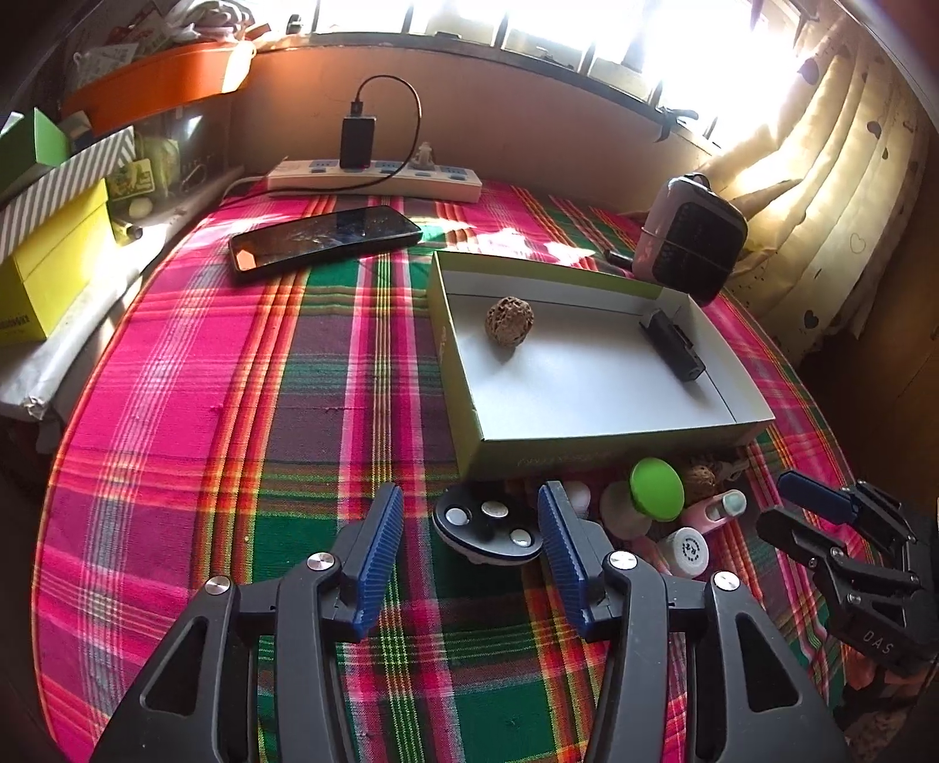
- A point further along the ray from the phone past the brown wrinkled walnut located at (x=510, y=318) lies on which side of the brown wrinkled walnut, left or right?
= right
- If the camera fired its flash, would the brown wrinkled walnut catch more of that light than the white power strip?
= yes
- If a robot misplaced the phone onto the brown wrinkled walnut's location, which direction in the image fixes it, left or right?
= left
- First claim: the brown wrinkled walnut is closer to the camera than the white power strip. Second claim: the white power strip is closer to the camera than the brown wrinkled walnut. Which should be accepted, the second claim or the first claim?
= the first claim
